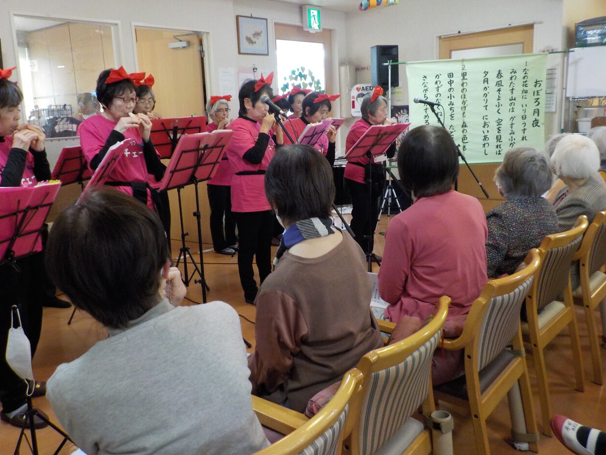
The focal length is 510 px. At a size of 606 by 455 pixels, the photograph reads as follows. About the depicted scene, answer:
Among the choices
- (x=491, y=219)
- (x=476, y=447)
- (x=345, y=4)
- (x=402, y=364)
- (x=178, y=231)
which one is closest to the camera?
(x=402, y=364)

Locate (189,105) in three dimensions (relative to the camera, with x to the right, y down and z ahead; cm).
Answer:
(-119, -128, 534)

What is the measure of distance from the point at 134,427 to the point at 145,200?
2.04 metres

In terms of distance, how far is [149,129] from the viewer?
2.69 metres

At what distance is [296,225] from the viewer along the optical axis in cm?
137

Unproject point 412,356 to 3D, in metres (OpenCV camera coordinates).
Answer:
(0.24, 0.28, 1.11)

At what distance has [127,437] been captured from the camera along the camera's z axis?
0.80 metres

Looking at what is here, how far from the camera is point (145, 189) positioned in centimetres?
270

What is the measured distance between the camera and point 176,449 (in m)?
0.81

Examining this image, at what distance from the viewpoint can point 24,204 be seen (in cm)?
177

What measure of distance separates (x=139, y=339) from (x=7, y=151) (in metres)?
1.83

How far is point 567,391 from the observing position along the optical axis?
227cm

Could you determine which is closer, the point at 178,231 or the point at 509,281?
the point at 509,281

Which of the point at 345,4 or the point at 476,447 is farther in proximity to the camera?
the point at 345,4

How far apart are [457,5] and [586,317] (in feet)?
16.0

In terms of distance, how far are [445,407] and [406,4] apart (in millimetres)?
5717

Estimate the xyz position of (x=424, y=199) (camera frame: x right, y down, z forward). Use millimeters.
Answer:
(410, -95, 1709)

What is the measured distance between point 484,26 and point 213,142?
14.6ft

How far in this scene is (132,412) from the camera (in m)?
0.80

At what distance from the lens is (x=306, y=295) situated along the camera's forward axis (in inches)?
49.4

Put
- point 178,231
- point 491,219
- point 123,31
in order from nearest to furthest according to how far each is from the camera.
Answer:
point 491,219, point 123,31, point 178,231

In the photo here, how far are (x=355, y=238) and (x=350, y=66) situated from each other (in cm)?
387
